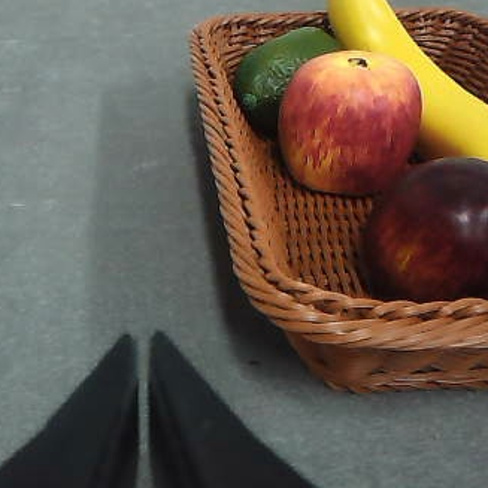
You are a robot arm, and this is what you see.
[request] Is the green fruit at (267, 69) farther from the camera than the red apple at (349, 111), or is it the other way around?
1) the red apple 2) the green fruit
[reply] 2
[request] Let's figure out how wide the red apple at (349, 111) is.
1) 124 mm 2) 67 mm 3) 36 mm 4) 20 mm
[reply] 2
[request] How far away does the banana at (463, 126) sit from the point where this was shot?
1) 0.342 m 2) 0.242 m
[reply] 1
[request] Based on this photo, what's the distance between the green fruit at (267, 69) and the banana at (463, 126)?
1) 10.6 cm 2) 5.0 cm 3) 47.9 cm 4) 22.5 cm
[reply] 1
